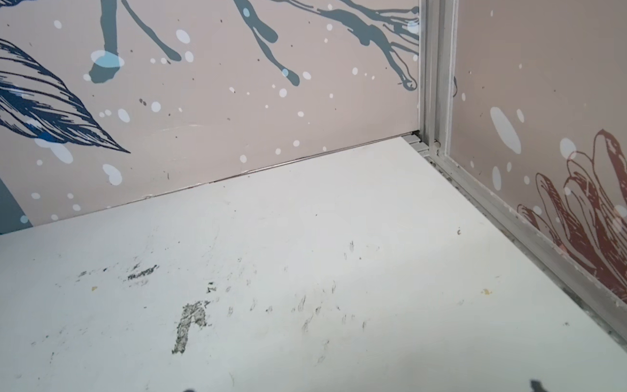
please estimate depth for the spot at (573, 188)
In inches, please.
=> Around 10.9 inches
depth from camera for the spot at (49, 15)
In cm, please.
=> Around 40.3 centimeters
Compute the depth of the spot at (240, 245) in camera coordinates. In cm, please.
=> Around 34.4 centimeters
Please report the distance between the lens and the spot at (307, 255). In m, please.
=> Around 0.311 meters
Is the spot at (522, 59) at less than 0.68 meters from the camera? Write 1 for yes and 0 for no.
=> 1
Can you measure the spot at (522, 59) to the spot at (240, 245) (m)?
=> Around 0.338 meters
